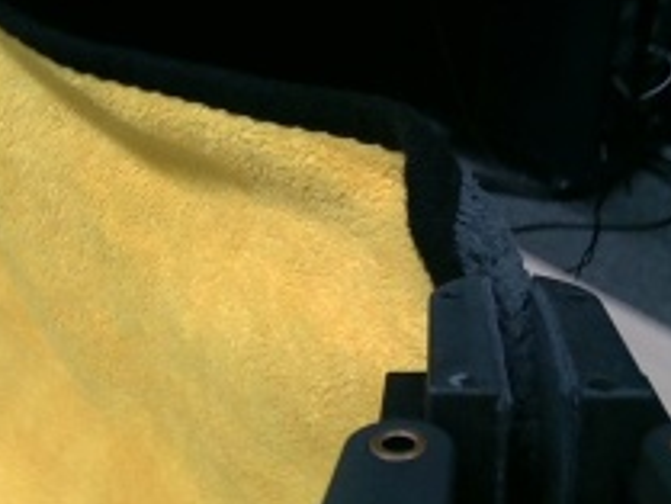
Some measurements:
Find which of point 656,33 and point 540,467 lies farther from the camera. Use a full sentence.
Comparing point 540,467 and point 656,33, the more distant object is point 656,33.
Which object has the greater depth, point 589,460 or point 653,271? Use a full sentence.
Comparing point 653,271 and point 589,460, the more distant object is point 653,271.
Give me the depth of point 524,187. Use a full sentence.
In camera coordinates, point 524,187 has a depth of 1.83 metres.
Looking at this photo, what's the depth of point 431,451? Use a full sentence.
Seen from the camera, point 431,451 lies at a depth of 0.07 metres.
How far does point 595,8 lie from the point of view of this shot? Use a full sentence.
From the lens, point 595,8 is about 1.46 metres away.
